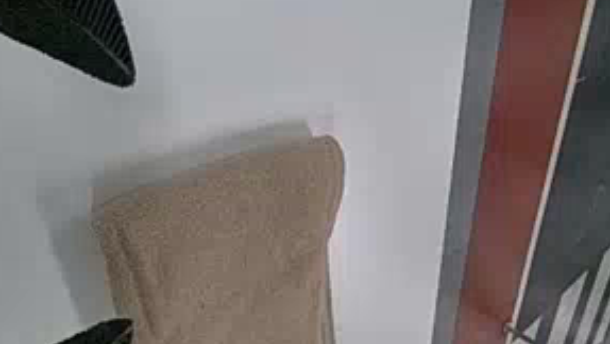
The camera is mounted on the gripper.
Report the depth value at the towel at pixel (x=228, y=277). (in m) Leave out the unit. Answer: 0.32
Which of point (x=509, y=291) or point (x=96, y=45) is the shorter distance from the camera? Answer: point (x=96, y=45)
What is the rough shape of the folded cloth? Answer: Roughly rectangular, with rounded corners
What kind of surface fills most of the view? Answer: It is a plain, smooth white surface.
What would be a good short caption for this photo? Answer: Folded brown towel on a white surface
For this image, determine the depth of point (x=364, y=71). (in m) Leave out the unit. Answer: 0.37
